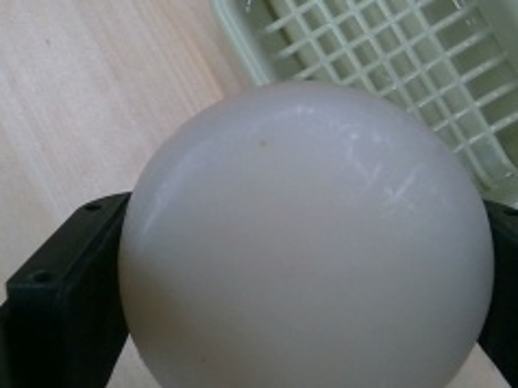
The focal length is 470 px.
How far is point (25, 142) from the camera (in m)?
0.191
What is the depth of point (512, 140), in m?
0.157
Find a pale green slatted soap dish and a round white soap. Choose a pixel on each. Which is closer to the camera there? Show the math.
Pale green slatted soap dish: pixel (388, 9), depth ≈ 15.9 cm
Round white soap: pixel (307, 243), depth ≈ 7.2 cm
Comparison: 7.2 < 15.9
Closer: round white soap
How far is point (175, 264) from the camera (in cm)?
7.6
